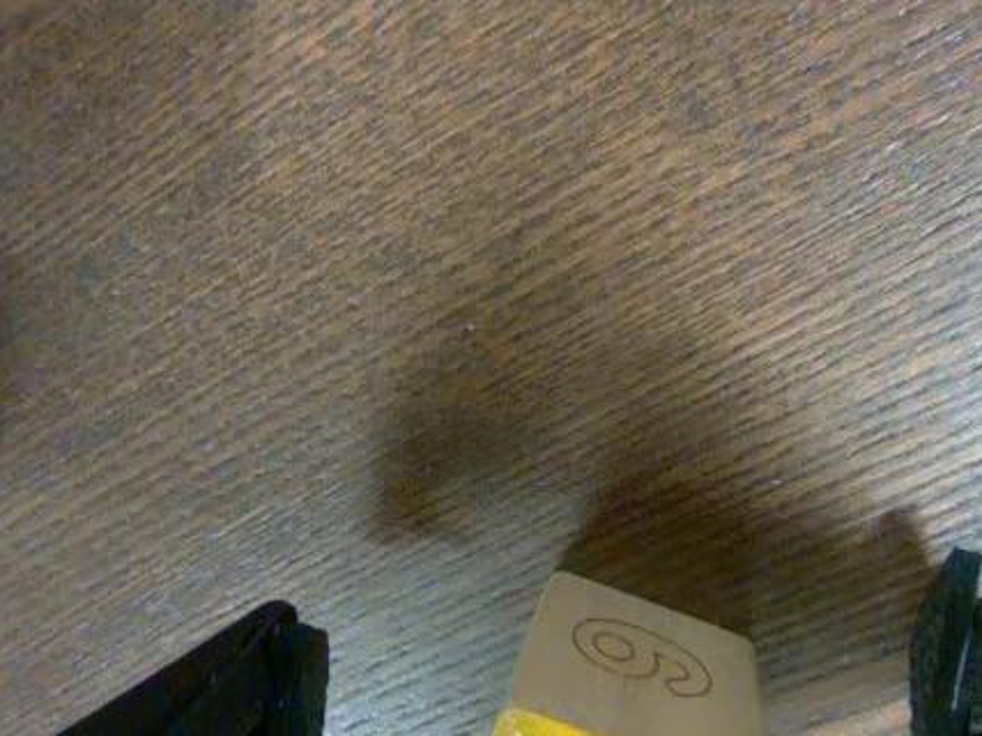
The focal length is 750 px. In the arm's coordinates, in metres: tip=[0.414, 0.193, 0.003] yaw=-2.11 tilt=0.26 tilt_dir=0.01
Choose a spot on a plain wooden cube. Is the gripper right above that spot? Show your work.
Plain wooden cube: at (628, 714)
Spot straight below the gripper: (578, 649)
Error right in the picture ≈ 0.008 m
Error up in the picture ≈ 0.001 m
Picture right, in the arm's axes = (cos(yaw), sin(yaw)) = (cos(-2.11), sin(-2.11)) = (-0.513, -0.858)
Picture up, in the arm's axes = (-sin(yaw), cos(yaw)) = (0.858, -0.513)
Move = error right * picture right + error up * picture up = 0.008 * (-0.513, -0.858) + 0.001 * (0.858, -0.513) = (-0.003, -0.007) m
Target = tip + move = (0.414, 0.193) + (-0.003, -0.007) = (0.411, 0.186) m
Length of the move = sqrt((-0.003)^2 + (-0.007)^2) = 0.008 m
Lined up (within 0.02 m)? 0.008 < 0.02, so yes
